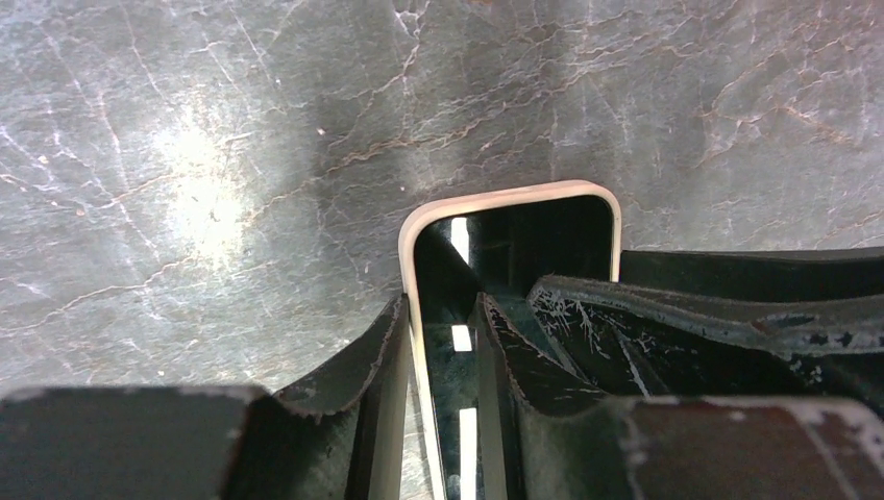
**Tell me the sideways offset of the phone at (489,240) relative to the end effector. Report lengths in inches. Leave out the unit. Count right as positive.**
0.6

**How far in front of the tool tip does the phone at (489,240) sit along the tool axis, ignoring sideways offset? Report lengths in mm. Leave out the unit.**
16

